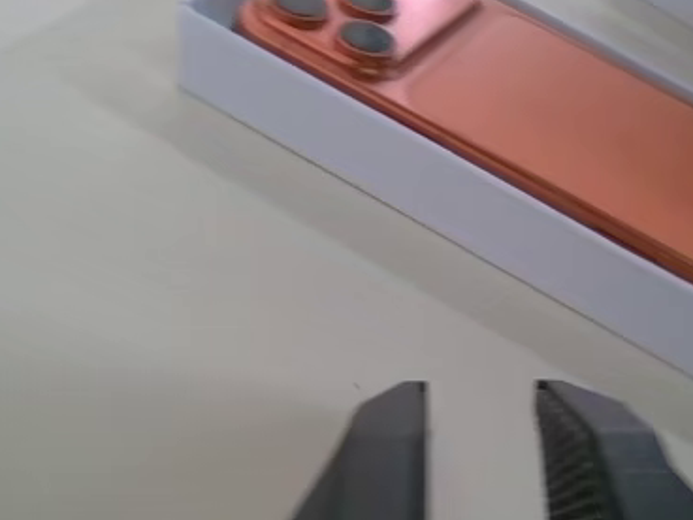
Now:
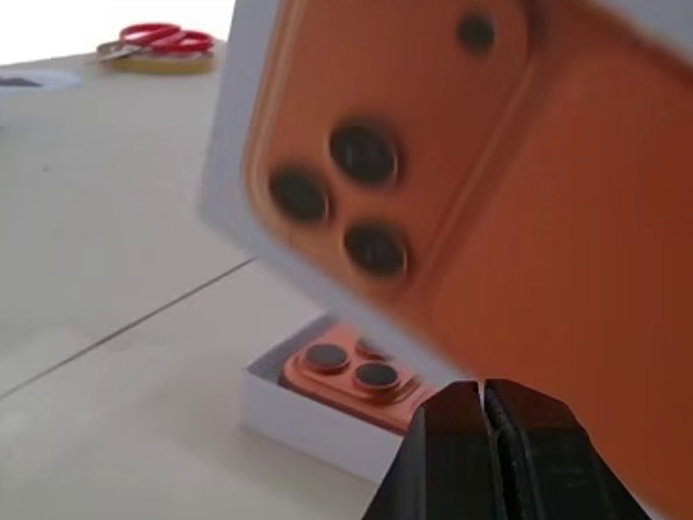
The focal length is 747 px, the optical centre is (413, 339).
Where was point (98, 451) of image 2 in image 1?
out of view
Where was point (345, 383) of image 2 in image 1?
[324, 42]
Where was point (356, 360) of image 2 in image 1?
[340, 16]
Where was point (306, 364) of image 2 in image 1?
[271, 9]
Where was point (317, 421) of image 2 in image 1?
[281, 89]
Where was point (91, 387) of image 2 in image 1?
out of view
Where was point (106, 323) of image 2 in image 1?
out of view
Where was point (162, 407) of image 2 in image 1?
[68, 46]
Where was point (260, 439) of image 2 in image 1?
[202, 106]
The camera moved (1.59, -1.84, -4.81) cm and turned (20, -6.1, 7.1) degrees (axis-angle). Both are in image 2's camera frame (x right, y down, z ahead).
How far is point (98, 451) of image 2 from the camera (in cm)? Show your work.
Match in image 1: out of view, so can't triangulate
Depth ≈ 23.6 cm
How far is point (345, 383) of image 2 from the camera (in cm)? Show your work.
Match in image 1: (324, 42)
Lens distortion: small
Without the rotation = (324, 42) rotated by (-20, 6.1, -7.1) degrees = (390, 325)
Shift in y = 325 - 383 = -58 px
Pixels from centre = 325 - 339 = -14 px
Depth = (focal length · move down - pixels from centre · move ahead) / shift = (747 · (-1.84) - (-14) · (-4.81)) / (-58) = (-1374.48 - 67.34) / (-58) = -1441.82 / (-58) = 24.9 cm
